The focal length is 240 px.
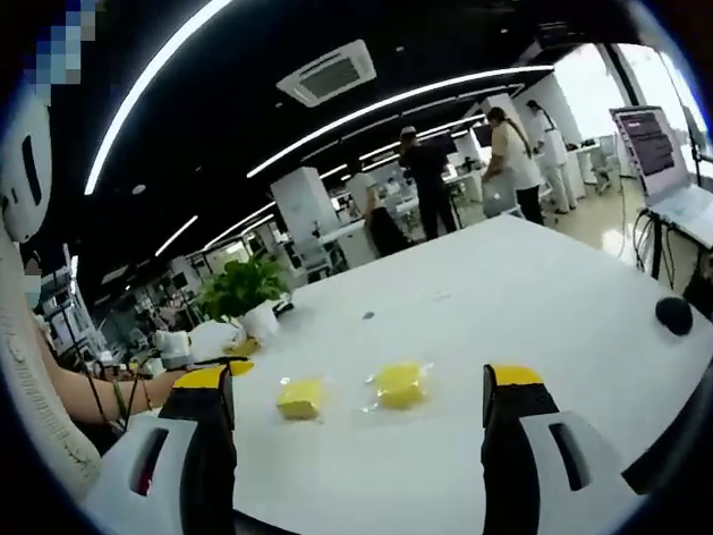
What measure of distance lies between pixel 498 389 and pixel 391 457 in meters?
0.273

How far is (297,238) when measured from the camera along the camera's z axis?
561.8cm

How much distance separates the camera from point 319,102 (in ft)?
8.121

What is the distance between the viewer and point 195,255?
5.156m

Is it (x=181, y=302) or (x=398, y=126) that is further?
(x=398, y=126)

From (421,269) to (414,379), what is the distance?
0.587 metres

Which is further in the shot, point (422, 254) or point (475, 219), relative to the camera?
point (475, 219)

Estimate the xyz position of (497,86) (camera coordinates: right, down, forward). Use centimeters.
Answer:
(346.1, -445.0, 384.5)

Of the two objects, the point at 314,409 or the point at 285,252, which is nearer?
the point at 314,409

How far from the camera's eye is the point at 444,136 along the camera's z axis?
2.881 metres

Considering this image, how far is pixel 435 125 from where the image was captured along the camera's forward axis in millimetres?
5601

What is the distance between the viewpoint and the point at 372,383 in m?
0.422

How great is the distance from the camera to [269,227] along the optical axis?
560.5 cm

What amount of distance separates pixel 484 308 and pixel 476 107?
23.427ft

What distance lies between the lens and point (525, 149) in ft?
5.149

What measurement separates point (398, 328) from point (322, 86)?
2.744 metres

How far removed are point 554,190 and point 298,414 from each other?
373.1 cm

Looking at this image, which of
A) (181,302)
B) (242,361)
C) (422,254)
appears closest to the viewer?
(242,361)

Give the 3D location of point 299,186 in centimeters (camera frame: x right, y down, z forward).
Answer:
(-138.5, -197.7, 549.7)

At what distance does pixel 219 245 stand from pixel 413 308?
6028 millimetres

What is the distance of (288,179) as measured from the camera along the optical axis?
5.456 m

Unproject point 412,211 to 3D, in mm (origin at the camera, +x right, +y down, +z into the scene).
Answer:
(884, -894, 3673)

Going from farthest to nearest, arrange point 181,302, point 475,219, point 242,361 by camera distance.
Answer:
point 181,302
point 475,219
point 242,361
